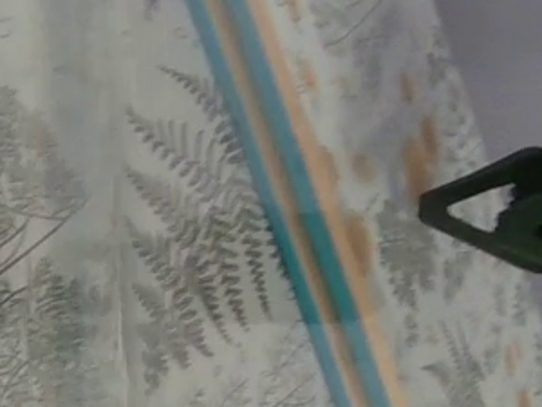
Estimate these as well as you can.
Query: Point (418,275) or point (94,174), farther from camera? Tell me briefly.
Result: Point (418,275), by depth.
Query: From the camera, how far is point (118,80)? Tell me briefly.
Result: Maybe 24.7 centimeters.
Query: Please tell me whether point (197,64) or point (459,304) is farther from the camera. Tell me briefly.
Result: Point (459,304) lies farther out.
